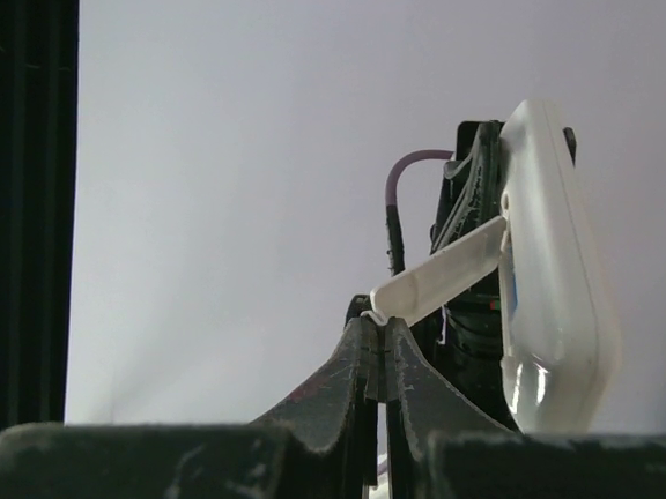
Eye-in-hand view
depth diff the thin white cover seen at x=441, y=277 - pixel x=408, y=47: -47.7 centimetres.
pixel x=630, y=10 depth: 55.9 centimetres.
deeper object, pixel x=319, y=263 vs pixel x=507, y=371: Pixel x=319, y=263.
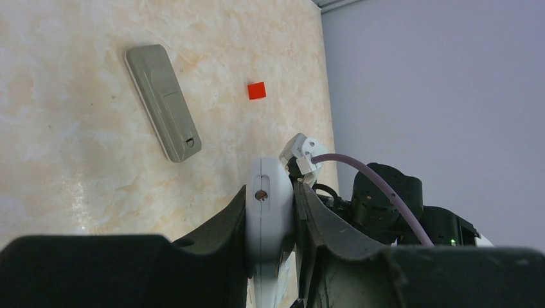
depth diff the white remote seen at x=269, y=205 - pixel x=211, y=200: -27.7 centimetres.
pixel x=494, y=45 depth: 66.8 centimetres.
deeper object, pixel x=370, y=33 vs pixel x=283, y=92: Pixel x=370, y=33.
